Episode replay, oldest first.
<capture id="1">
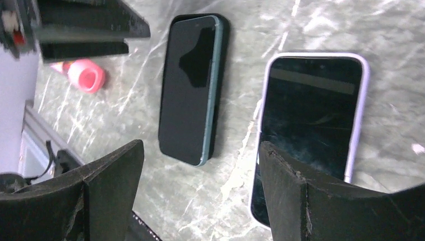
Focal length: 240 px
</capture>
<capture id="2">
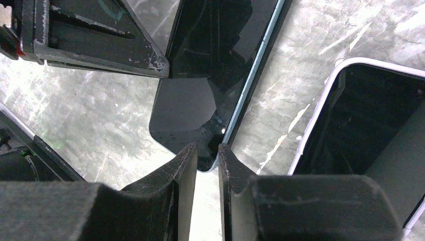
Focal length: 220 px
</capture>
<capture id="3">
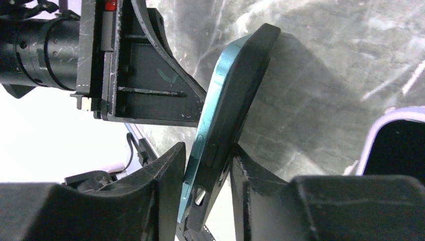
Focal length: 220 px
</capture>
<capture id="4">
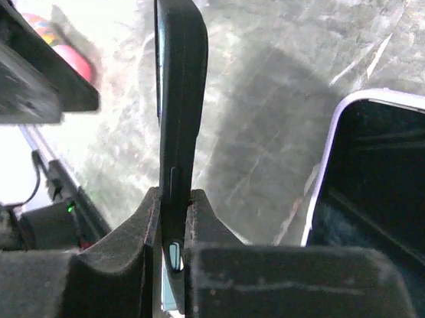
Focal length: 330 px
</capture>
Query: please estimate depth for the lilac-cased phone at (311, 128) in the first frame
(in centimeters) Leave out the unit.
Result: 18.9
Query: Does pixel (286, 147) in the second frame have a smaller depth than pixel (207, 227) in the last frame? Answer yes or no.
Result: no
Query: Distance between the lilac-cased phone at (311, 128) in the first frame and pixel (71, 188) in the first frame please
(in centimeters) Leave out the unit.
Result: 16.6
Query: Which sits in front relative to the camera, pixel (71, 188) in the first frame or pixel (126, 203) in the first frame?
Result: pixel (71, 188) in the first frame
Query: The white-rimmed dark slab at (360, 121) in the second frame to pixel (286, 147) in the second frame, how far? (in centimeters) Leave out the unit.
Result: 5.1
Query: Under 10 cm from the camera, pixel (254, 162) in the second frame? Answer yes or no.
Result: no
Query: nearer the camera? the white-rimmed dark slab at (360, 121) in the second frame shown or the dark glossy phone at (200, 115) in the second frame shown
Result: white-rimmed dark slab
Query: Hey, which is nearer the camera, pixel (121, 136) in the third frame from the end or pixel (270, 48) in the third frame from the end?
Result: pixel (270, 48) in the third frame from the end
